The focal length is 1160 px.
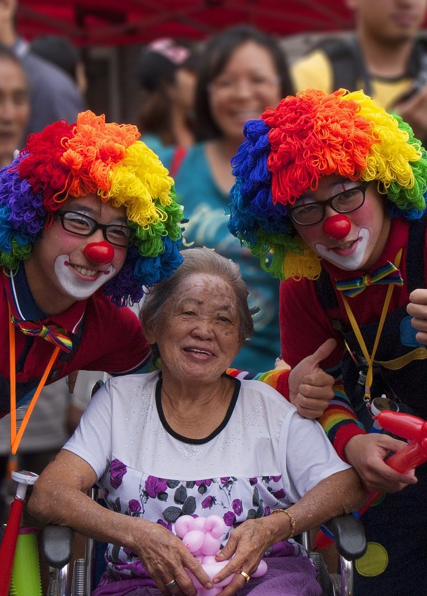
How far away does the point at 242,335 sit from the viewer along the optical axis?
297cm

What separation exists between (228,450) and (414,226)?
72 cm

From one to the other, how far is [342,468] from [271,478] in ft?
0.59

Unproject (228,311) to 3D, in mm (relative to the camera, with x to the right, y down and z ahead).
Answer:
(39, 33, 2925)

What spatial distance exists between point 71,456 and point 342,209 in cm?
89

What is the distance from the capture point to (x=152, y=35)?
10.2 meters

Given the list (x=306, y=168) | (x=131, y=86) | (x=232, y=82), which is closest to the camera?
(x=306, y=168)

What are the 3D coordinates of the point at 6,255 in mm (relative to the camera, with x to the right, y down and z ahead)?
(-488, -101, 2739)

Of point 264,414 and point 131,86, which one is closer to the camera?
point 264,414

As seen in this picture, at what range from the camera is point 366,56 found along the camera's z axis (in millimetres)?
4356

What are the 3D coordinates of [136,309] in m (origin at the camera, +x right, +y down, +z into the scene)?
(-0.23, 0.03, 3.39)

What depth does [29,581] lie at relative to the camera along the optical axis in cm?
270

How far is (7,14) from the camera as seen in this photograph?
201 inches

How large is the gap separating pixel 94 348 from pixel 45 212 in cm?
42

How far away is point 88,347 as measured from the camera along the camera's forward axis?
2.94m

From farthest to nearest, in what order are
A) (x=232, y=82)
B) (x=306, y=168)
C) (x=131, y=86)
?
(x=131, y=86)
(x=232, y=82)
(x=306, y=168)

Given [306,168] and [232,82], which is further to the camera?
[232,82]

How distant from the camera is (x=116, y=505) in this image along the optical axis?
2.84 meters

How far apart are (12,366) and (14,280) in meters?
0.21

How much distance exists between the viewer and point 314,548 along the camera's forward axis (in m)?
3.04

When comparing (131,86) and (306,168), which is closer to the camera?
(306,168)

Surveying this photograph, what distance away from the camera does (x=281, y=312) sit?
3040 millimetres

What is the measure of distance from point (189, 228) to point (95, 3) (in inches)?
230
